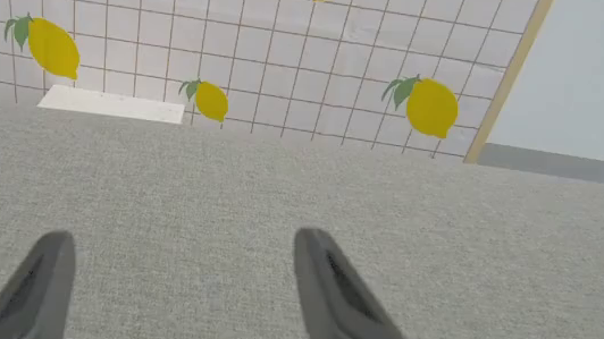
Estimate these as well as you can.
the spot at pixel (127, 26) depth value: 80.1 cm
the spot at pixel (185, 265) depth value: 24.1 cm
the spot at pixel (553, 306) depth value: 27.9 cm
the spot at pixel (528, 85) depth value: 110.1 cm
